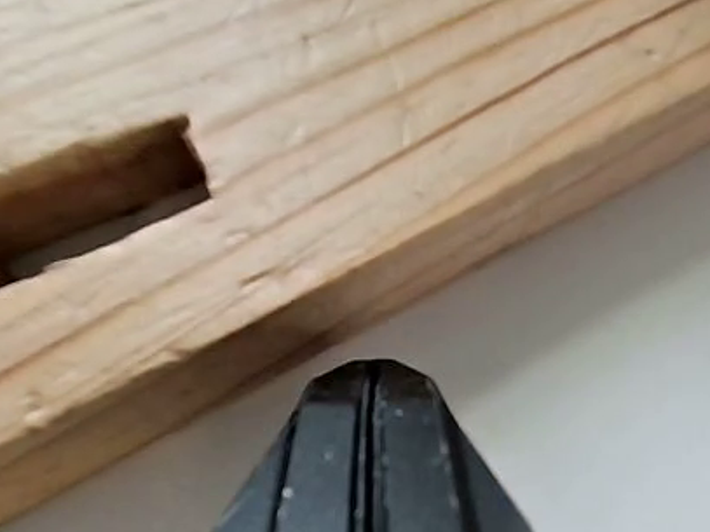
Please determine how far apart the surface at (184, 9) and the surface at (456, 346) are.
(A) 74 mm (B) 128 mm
(A)
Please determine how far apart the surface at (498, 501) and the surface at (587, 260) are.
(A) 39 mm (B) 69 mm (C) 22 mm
(B)
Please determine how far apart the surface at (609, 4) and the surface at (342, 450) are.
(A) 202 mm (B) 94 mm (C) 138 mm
(B)
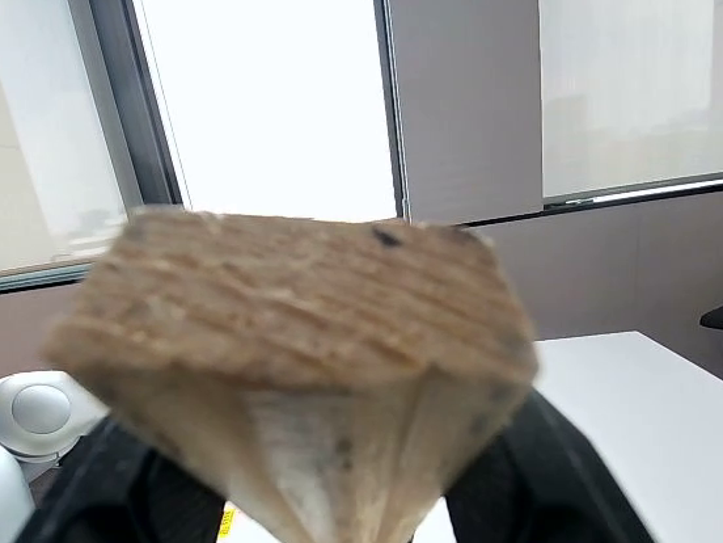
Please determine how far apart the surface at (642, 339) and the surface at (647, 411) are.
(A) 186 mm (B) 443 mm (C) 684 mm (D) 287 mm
(D)
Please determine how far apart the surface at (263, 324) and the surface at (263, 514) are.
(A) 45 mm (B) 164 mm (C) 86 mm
(A)
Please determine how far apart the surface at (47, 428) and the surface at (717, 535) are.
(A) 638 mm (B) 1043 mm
(A)
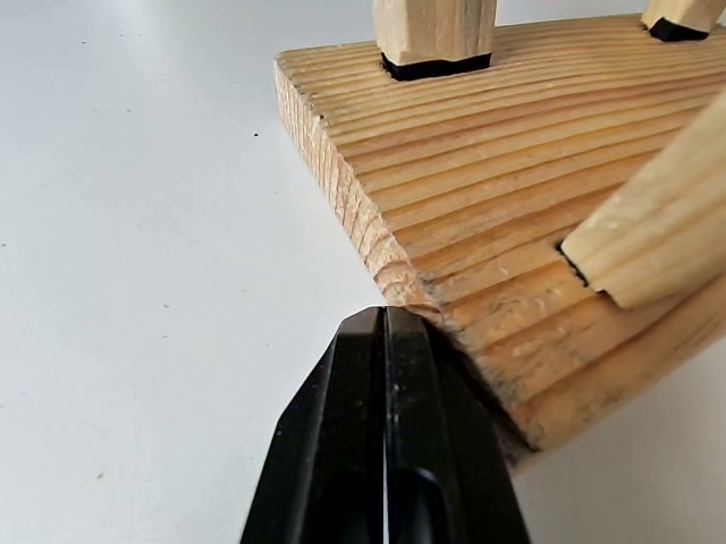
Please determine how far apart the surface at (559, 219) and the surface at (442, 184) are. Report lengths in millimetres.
35 mm
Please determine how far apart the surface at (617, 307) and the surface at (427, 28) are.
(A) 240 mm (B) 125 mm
(B)
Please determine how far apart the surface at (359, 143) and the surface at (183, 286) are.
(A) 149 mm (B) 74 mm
(B)
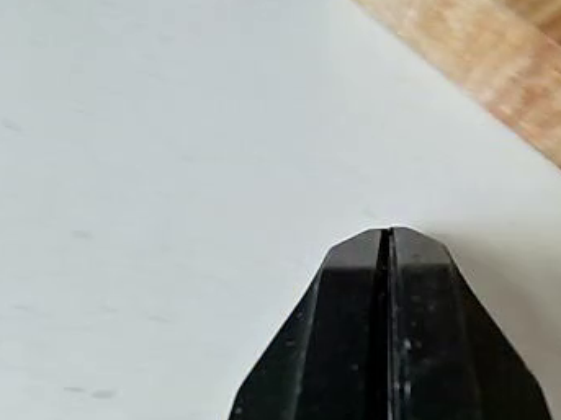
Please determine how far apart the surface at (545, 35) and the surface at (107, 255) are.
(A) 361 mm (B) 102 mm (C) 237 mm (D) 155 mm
(B)
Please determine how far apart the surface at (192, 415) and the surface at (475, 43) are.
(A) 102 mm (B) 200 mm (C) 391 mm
(A)
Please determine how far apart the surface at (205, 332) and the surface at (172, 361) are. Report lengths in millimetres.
7 mm
